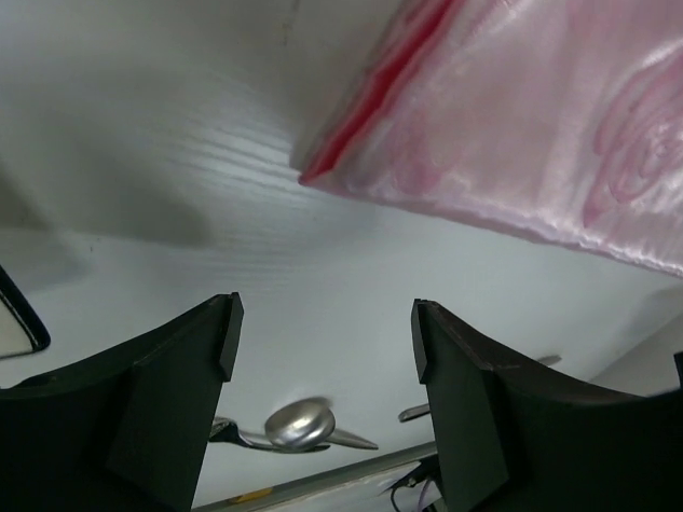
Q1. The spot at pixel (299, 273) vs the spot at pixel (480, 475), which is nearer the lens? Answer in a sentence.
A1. Comparing how far the spot at pixel (299, 273) and the spot at pixel (480, 475) are from the camera, the nearer is the spot at pixel (480, 475).

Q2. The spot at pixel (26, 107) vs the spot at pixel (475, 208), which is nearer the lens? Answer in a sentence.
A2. Comparing how far the spot at pixel (26, 107) and the spot at pixel (475, 208) are from the camera, the nearer is the spot at pixel (26, 107).

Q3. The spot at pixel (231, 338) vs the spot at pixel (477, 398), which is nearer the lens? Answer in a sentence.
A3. Comparing how far the spot at pixel (231, 338) and the spot at pixel (477, 398) are from the camera, the nearer is the spot at pixel (477, 398).

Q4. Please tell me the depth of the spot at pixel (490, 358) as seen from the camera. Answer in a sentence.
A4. From the lens, the spot at pixel (490, 358) is about 9.1 cm away.

